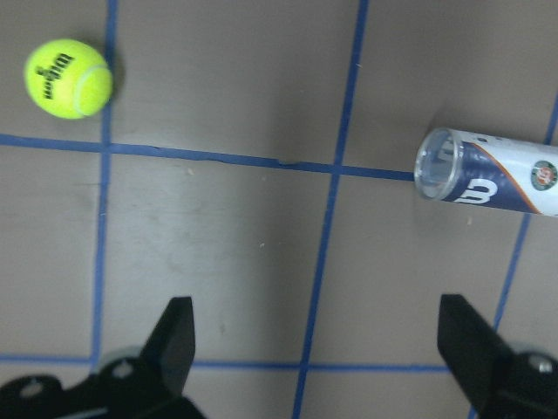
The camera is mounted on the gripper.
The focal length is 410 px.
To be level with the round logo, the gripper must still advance 9.9 inches.
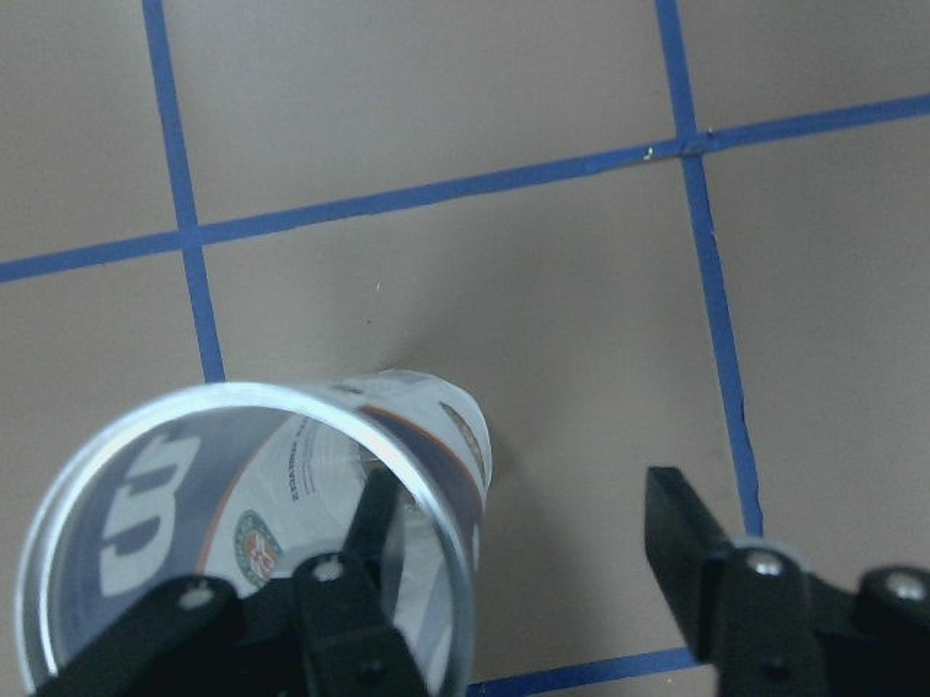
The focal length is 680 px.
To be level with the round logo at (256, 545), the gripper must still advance 1.4 inches.
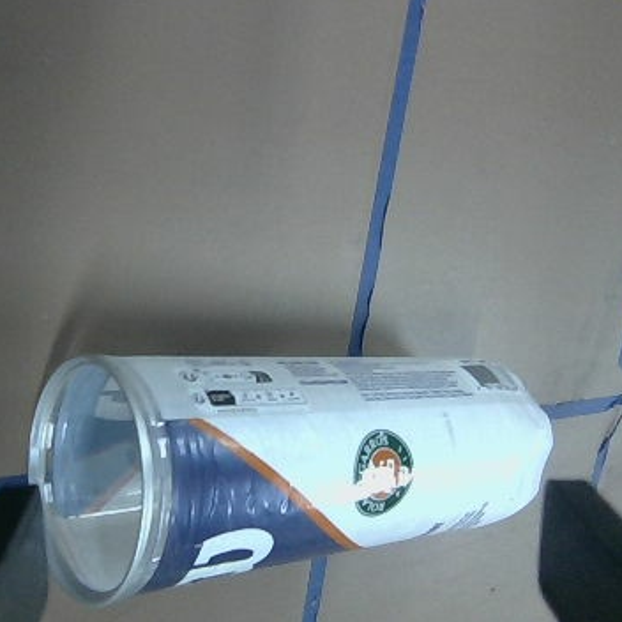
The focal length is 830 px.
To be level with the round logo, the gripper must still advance 4.8 inches.
